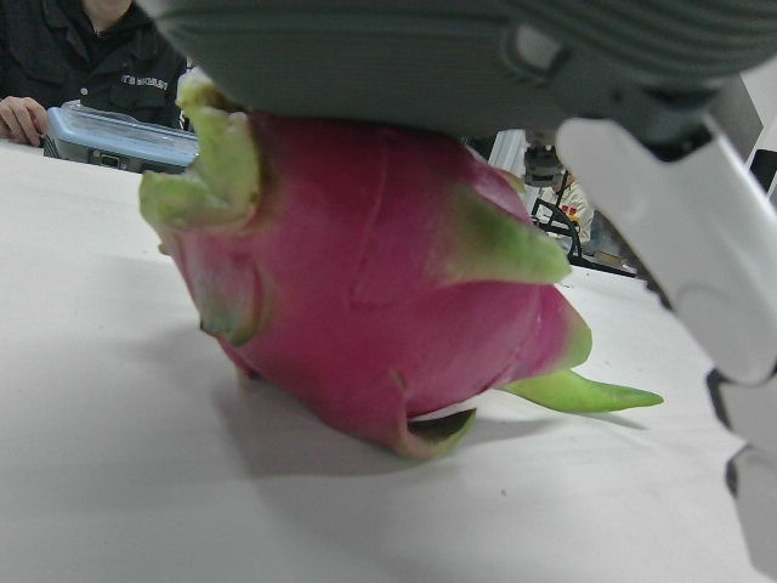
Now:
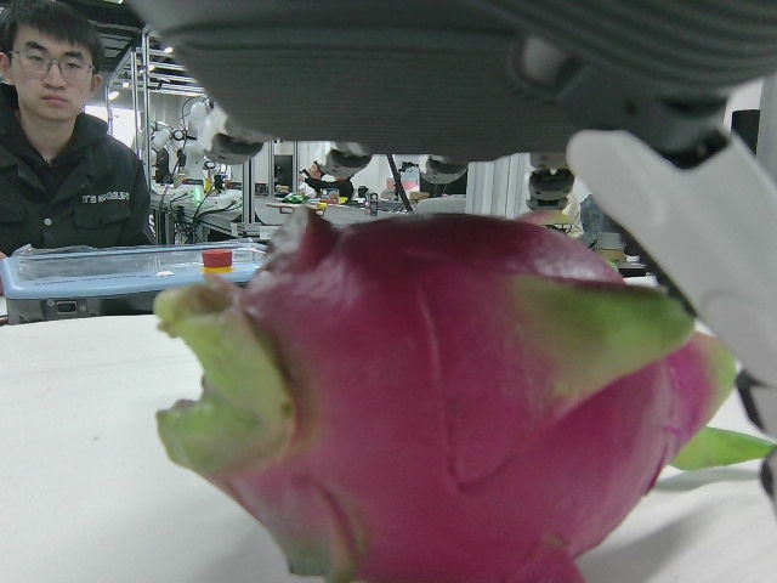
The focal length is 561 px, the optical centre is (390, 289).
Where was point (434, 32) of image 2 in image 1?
moved
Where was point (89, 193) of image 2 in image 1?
[129, 74]
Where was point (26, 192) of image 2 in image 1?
[70, 57]
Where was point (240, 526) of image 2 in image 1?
hidden
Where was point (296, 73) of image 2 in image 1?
moved
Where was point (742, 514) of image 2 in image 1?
[639, 424]
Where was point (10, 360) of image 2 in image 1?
[67, 183]
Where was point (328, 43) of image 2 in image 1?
moved
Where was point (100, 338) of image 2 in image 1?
hidden
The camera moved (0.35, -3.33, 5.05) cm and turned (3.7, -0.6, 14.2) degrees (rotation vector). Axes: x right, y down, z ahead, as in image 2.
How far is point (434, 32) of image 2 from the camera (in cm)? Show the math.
Same point in image 1: it moved, so can't triangulate
Estimated depth: about 7.5 cm
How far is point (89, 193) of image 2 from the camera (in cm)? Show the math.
Same point in image 1: (129, 74)
Lens distortion: small
Without the rotation = (129, 74) rotated by (-3.7, 0.6, -14.2) degrees = (102, 183)
Parallax in x = 102 - 89 = 13 px
Pixels from centre = 102 - 390 = -288 px
Depth = (focal length * move right - pixels from centre * move ahead) / parallax = (561 * 0.35 - (-288) * 5.05) / 13 = (196.35 - (-1454.4)) / 13 = 1650.75 / 13 = 127.0 cm
